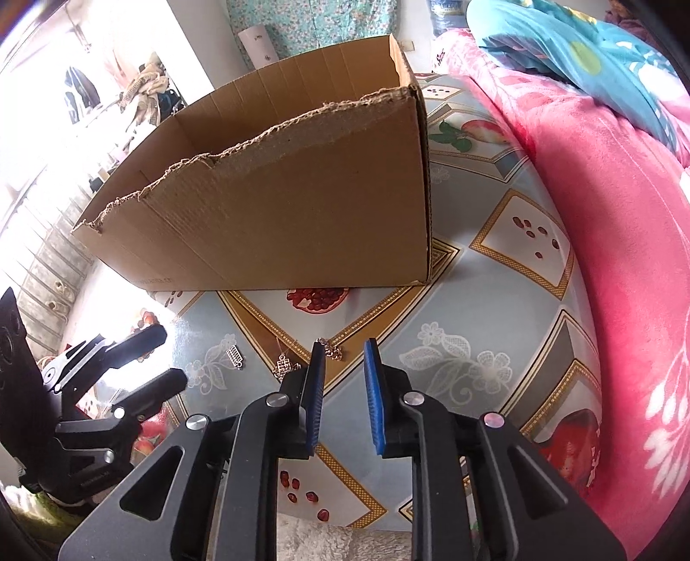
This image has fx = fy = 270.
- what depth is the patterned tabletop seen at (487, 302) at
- 5.2 inches
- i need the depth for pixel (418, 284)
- 6.1 inches
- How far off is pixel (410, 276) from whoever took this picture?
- 5.8 inches
